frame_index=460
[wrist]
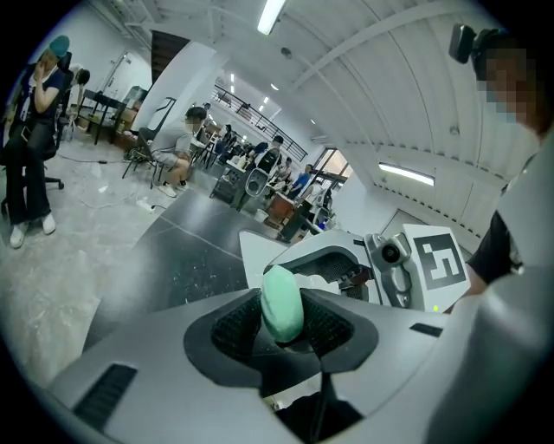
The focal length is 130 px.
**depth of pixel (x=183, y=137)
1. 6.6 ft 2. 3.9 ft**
2. 3.9 ft

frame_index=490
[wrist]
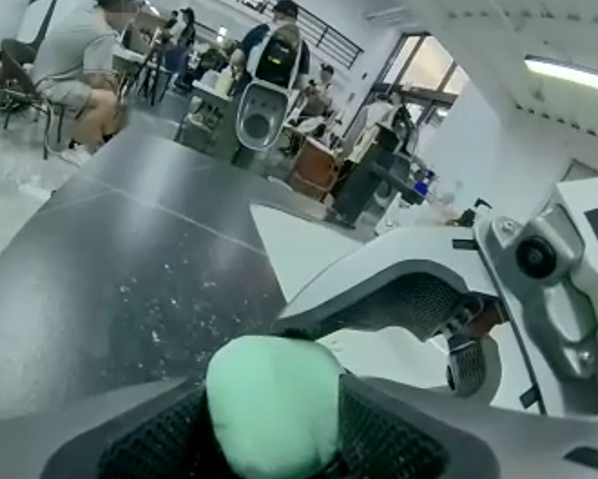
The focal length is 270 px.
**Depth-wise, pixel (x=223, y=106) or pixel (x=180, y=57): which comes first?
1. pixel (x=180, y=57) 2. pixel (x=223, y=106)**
2. pixel (x=223, y=106)

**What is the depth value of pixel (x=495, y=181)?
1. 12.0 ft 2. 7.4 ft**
1. 12.0 ft

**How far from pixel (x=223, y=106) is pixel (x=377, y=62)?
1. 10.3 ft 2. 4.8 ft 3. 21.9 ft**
3. 21.9 ft

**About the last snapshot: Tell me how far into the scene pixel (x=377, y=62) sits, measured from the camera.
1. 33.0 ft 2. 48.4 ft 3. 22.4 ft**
3. 22.4 ft

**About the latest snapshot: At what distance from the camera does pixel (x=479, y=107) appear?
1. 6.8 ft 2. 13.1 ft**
2. 13.1 ft

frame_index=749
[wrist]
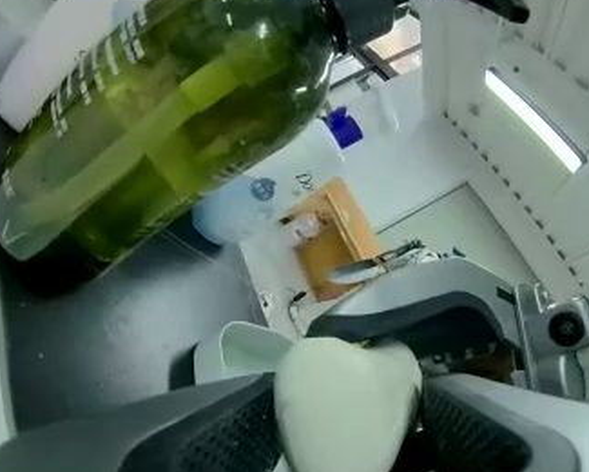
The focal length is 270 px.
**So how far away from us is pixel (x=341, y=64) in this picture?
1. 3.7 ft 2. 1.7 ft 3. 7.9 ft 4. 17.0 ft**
4. 17.0 ft

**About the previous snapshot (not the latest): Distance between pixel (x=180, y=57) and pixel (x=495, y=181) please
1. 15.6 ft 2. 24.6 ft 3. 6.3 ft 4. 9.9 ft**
1. 15.6 ft

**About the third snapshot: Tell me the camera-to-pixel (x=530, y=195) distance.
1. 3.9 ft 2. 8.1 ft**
2. 8.1 ft

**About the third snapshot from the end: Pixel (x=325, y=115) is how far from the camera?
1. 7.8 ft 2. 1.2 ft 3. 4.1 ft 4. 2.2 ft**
1. 7.8 ft

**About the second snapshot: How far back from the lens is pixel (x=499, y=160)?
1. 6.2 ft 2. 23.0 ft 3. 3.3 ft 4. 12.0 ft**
4. 12.0 ft

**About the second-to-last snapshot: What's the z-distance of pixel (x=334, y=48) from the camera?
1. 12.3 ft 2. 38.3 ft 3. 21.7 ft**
3. 21.7 ft

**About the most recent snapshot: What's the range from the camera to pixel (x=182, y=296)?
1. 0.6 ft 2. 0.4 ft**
1. 0.6 ft

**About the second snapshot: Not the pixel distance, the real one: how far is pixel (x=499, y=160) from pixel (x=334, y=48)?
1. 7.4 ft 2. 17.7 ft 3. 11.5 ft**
2. 17.7 ft

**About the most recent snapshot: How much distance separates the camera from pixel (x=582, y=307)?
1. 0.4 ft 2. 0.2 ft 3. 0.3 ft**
3. 0.3 ft

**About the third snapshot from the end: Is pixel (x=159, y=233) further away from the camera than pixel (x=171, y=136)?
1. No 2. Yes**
1. No

